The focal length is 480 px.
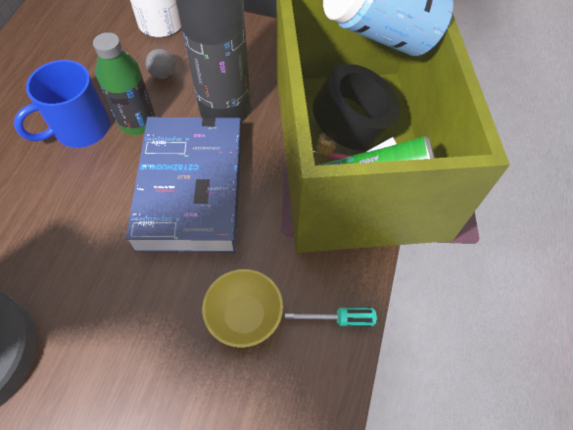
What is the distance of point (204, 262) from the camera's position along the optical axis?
0.58m

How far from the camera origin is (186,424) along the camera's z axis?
49.6 centimetres

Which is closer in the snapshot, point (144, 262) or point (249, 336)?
point (249, 336)

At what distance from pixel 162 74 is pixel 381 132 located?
1.098 ft

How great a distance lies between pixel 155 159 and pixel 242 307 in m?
0.22

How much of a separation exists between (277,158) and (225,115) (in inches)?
3.69

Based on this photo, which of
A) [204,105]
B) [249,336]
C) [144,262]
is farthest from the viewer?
[204,105]

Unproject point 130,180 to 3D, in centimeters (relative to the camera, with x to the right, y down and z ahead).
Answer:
(-20.9, -4.6, 63.9)

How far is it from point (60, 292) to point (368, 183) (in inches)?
15.04

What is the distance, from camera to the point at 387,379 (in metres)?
1.27

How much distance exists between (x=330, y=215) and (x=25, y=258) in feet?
1.24

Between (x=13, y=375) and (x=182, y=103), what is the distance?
1.362ft

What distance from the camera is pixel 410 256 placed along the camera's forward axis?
1446mm

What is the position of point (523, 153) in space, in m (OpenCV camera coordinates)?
(0.818, -0.213, 1.639)

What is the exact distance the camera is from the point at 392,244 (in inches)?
23.47

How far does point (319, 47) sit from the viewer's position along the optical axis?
677 mm

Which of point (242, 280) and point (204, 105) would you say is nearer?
point (242, 280)

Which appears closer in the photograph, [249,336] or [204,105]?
[249,336]

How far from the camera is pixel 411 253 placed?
4.759 feet

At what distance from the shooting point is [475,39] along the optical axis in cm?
190.4

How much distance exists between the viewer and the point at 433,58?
0.59 m

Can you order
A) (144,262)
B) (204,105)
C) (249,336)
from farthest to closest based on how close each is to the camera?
(204,105), (144,262), (249,336)

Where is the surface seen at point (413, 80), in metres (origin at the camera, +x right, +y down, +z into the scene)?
(0.178, -0.188, 0.667)
